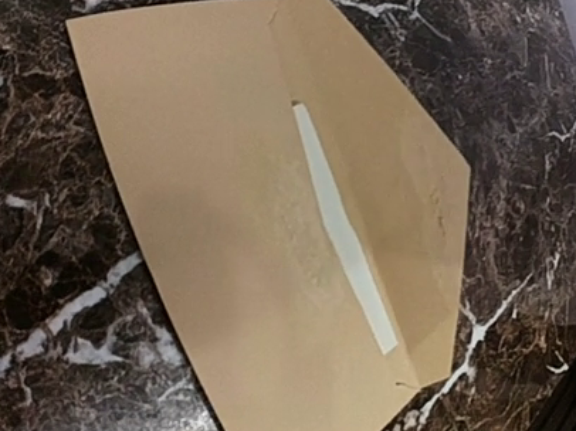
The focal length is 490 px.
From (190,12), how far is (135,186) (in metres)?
0.078

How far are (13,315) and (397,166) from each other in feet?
0.584

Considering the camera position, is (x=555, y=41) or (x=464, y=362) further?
(x=555, y=41)

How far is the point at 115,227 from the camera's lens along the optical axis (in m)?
0.165

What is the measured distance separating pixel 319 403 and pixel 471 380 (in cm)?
13.6

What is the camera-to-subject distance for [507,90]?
37.3cm

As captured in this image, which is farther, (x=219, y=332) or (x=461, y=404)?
(x=461, y=404)

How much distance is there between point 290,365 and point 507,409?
0.698 feet

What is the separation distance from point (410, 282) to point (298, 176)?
8.6cm

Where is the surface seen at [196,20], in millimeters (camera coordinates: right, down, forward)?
(-40, -81, 191)

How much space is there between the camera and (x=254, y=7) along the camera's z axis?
8.30 inches

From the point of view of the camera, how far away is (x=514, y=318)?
0.333 meters

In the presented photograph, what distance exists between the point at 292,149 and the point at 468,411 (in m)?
0.205

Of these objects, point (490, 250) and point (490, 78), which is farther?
point (490, 78)

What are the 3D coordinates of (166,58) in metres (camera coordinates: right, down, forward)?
(-0.048, -0.061, 0.181)

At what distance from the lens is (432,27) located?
0.308 m

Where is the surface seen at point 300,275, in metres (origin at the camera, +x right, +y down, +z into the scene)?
(0.005, 0.026, 0.207)

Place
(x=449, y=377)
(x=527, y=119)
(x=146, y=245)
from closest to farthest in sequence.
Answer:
(x=146, y=245)
(x=449, y=377)
(x=527, y=119)

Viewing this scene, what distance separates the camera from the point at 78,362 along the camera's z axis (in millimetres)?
149

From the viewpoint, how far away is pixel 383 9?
277 millimetres

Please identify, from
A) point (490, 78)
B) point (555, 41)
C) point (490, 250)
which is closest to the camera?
point (490, 250)

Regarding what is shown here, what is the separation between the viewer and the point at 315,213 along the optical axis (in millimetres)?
217

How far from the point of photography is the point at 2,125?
0.142 metres
